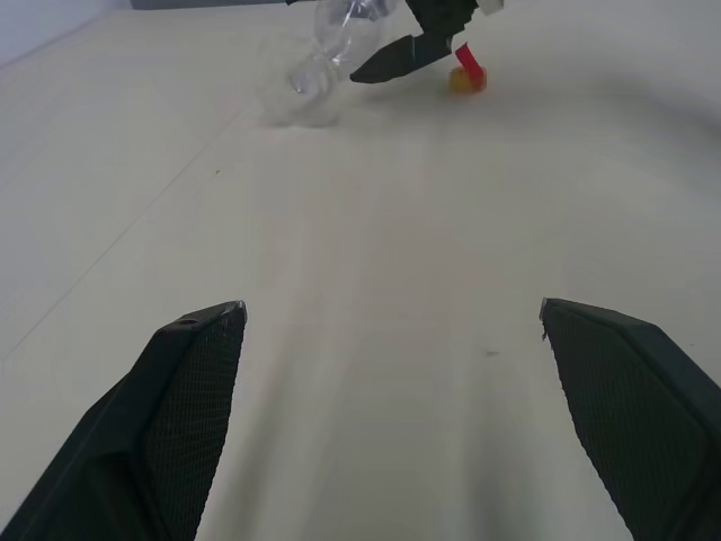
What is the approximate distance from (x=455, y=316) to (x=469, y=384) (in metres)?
0.038

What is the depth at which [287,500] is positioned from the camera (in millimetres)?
161

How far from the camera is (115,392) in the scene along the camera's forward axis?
6.3cm

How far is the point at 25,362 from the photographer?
0.224 metres

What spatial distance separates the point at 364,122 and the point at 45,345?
10.44 inches

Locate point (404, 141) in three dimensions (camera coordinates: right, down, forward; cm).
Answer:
(3.6, -10.0, 33.5)

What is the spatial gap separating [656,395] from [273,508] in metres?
0.138

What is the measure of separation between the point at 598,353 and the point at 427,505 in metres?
0.104

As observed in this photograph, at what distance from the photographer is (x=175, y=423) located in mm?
66

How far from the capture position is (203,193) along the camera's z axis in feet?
1.043

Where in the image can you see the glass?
(326,52)

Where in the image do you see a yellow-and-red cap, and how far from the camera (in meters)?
[462, 80], 0.374 meters

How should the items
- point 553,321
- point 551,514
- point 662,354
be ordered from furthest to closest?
point 551,514 → point 553,321 → point 662,354

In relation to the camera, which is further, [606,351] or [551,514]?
[551,514]

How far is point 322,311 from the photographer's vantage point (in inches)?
8.85

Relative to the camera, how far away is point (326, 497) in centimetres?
16.0

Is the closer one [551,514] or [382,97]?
[551,514]

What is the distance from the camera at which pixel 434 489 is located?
15.9 cm

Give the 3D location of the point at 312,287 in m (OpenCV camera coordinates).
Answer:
(-0.024, 0.008, 0.238)
